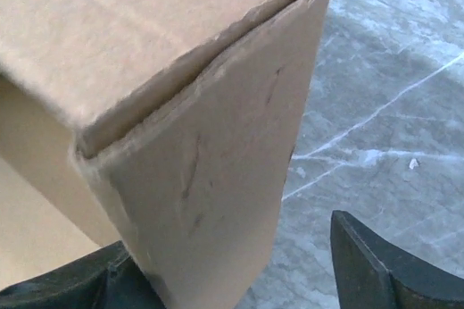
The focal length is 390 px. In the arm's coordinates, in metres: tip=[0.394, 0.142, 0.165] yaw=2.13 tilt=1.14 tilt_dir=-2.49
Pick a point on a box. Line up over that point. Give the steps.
Box: pixel (155, 51)
Spot straight below the gripper: (257, 219)
Gap right in the picture ~ 0.005 m (measured parallel to the ground, though from here the point appears left of the landing spot)
Gap up in the picture ~ 0.015 m
Picture right, in the arm's axes = (cos(yaw), sin(yaw)) = (cos(2.13), sin(2.13)) = (-0.531, 0.848)
Picture up, in the arm's axes = (-sin(yaw), cos(yaw)) = (-0.848, -0.531)
Move = gap right * picture right + gap up * picture up = 0.005 * (-0.531, 0.848) + 0.015 * (-0.848, -0.531) = (-0.015, -0.004) m
New position = tip + move = (0.394, 0.142) + (-0.015, -0.004) = (0.379, 0.138) m
Length of the move = sqrt((-0.015)**2 + (-0.004)**2) = 0.016 m
Lined up before moving (within 0.02 m)? 0.016 < 0.02, so yes
